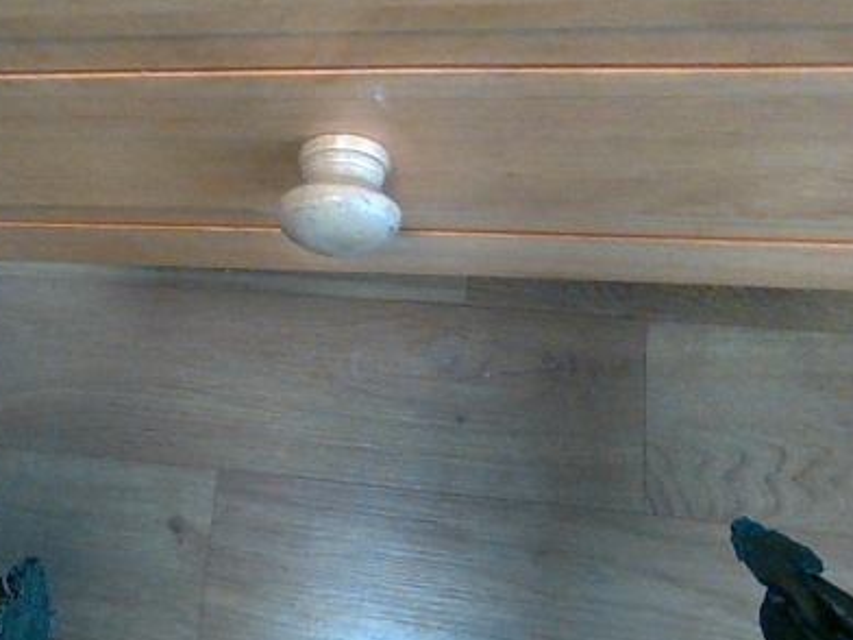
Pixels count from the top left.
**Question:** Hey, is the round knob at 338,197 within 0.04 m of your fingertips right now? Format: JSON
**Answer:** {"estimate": false}

